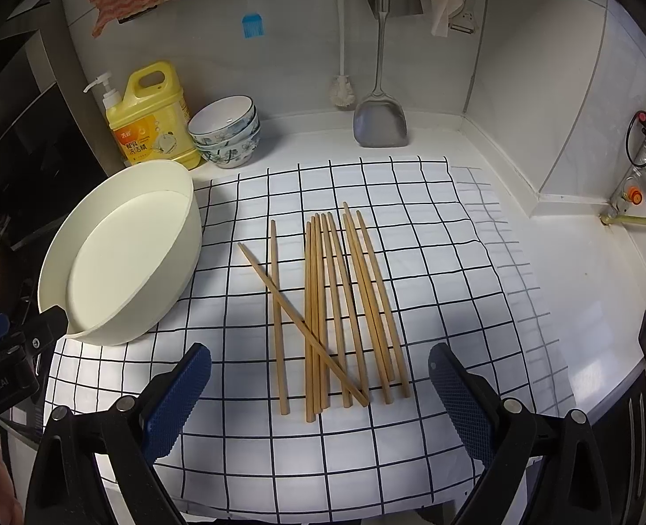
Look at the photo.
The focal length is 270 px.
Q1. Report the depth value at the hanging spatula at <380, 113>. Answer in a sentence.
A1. The z-distance from the camera to the hanging spatula at <380, 113> is 396 millimeters.

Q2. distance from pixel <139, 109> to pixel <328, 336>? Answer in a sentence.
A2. The straight-line distance between pixel <139, 109> and pixel <328, 336> is 439 millimeters.

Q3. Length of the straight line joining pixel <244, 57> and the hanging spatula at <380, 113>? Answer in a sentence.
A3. Between pixel <244, 57> and the hanging spatula at <380, 113>, the distance is 255 millimeters.

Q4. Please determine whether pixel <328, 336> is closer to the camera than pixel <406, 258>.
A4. Yes

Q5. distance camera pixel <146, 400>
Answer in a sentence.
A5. In this image, the depth of pixel <146, 400> is roughly 65 millimeters.

